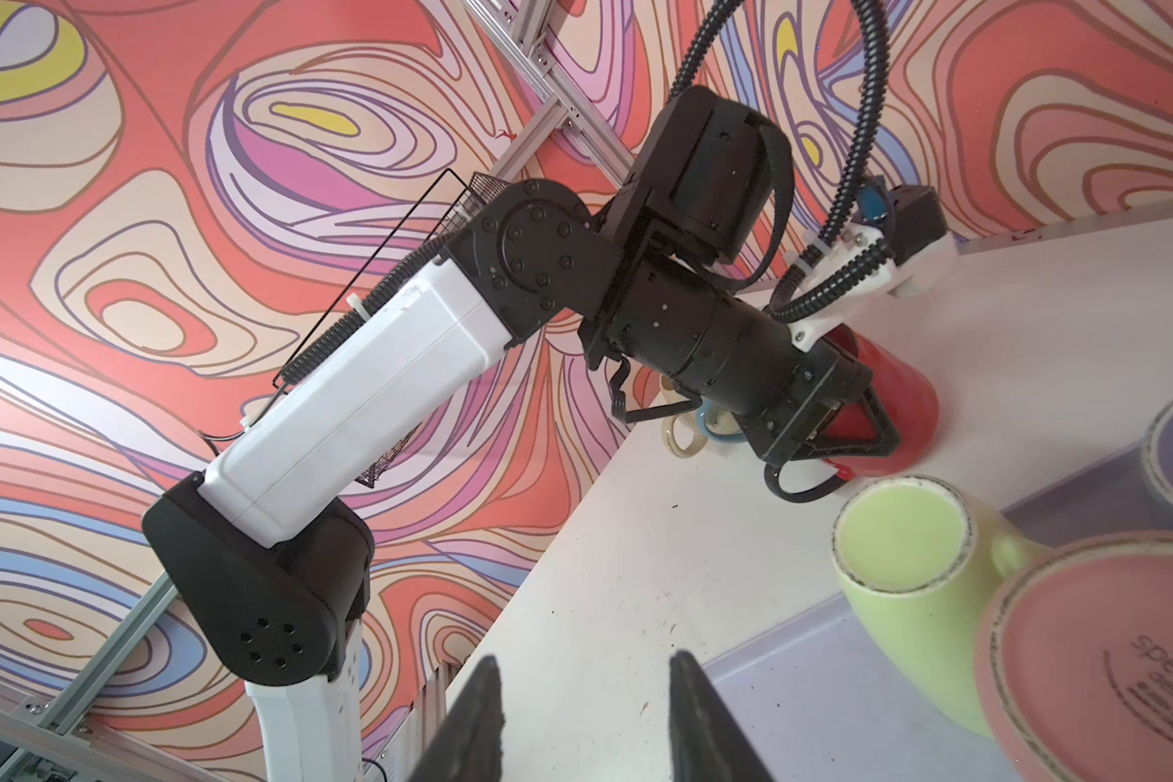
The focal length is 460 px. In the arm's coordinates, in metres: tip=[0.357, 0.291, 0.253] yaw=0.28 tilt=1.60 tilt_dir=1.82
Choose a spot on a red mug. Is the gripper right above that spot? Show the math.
Red mug: at (902, 401)
Going straight down, the gripper lands: below the picture
Gap right in the picture ≈ 0.132 m
Gap up in the picture ≈ 0.211 m
Picture right, in the arm's axes = (cos(yaw), sin(yaw)) = (cos(0.28), sin(0.28)) = (0.961, 0.276)
Picture up, in the arm's axes = (-sin(yaw), cos(yaw)) = (-0.276, 0.961)
Move = gap right × picture right + gap up × picture up = 0.132 × (0.961, 0.276) + 0.211 × (-0.276, 0.961) = (0.069, 0.239) m
Goal = tip + move = (0.357, 0.291) + (0.069, 0.239) = (0.426, 0.530) m
Length of the move = √(0.069² + 0.239²) = 0.249 m
Lined up (within 0.02 m)? 0.249 ≥ 0.02, so no
